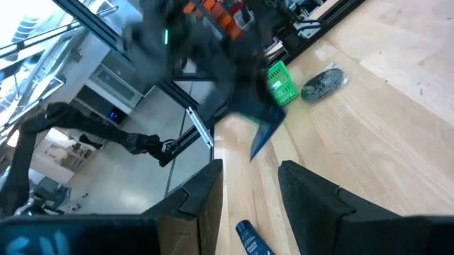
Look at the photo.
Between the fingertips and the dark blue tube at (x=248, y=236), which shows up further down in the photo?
the dark blue tube at (x=248, y=236)
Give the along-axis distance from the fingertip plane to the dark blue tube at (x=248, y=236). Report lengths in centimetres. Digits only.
18.8
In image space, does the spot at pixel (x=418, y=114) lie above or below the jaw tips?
above
